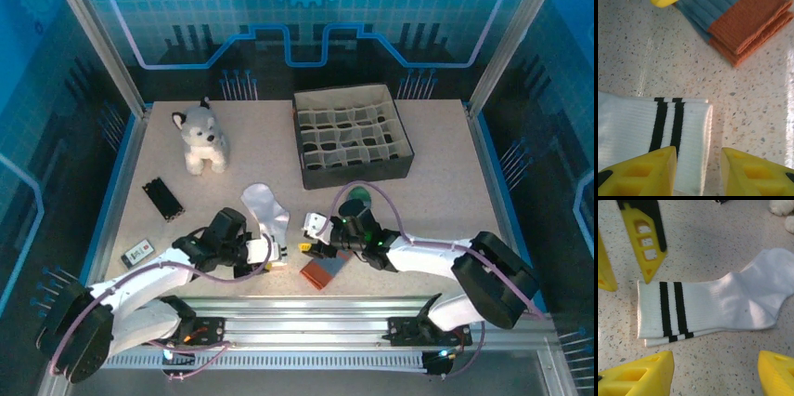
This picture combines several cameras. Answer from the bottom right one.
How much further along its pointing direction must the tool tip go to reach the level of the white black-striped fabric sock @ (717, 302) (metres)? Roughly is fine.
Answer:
0.13 m
